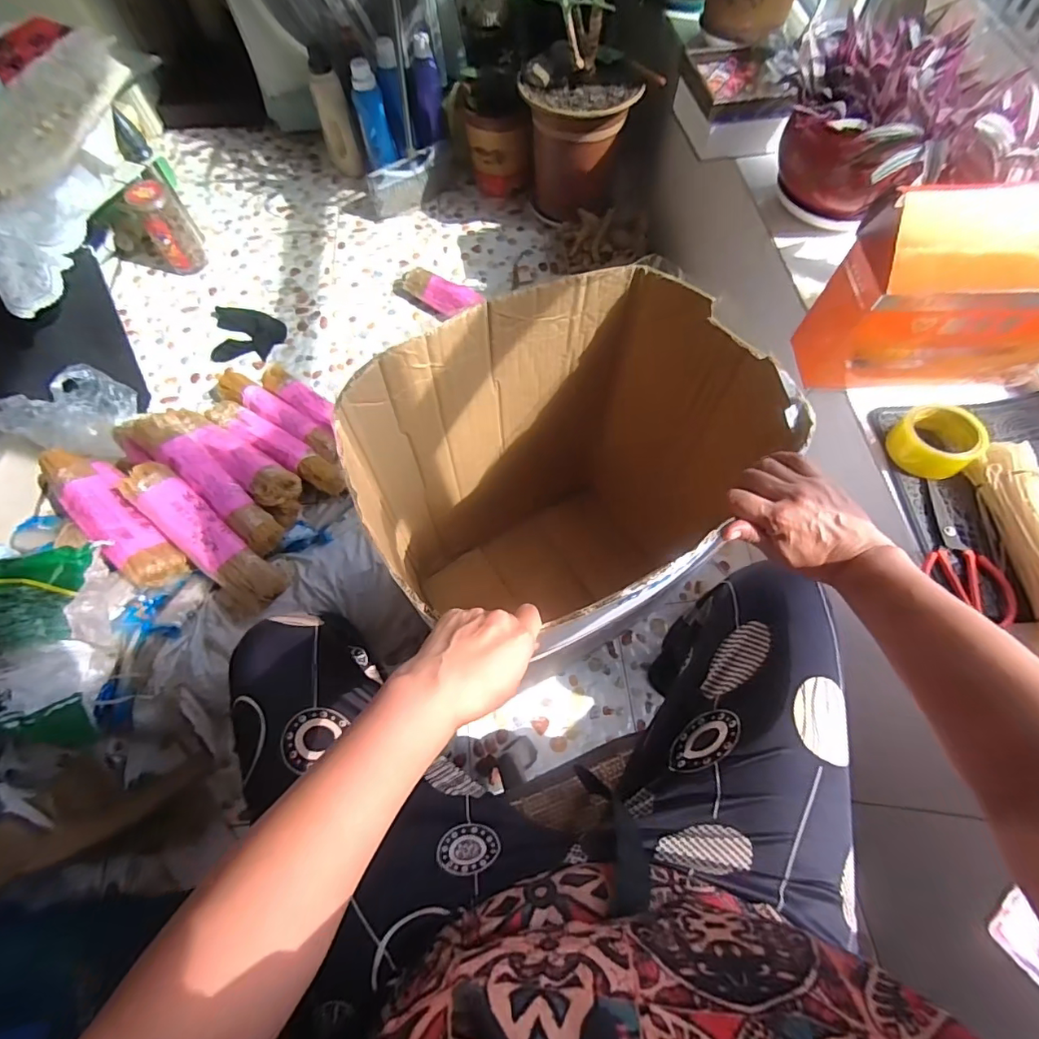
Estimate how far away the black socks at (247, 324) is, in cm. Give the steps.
Edge pixels: (217, 326), (287, 327)
Real size ≈ 18.0 cm
Apparent size = √((287 - 217)² + (327 - 326)²) = 70 px
Focal length ≈ 510 px
Depth = focal length · real size / apparent size = 510 · 18.0 / 70 = 131.1 cm
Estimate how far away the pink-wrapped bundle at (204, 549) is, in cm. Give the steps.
Edge pixels: (134, 466), (270, 602)
Real size ≈ 34.9 cm
Apparent size = √((270 - 134)² + (602 - 466)²) = 192 px
Depth = focal length · real size / apparent size = 510 · 34.9 / 192 = 92.7 cm
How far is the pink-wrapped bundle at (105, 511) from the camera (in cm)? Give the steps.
Edge pixels: (58, 450), (163, 587)
Real size ≈ 32.1 cm
Apparent size = √((163 - 58)² + (587 - 450)²) = 173 px
Depth = focal length · real size / apparent size = 510 · 32.1 / 173 = 94.6 cm
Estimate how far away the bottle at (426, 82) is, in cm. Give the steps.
Edge pixels: (422, 30), (431, 146)
Real size ≈ 31.4 cm
Apparent size = √((431 - 422)² + (146 - 30)²) = 116 px
Depth = focal length · real size / apparent size = 510 · 31.4 / 116 = 138.1 cm
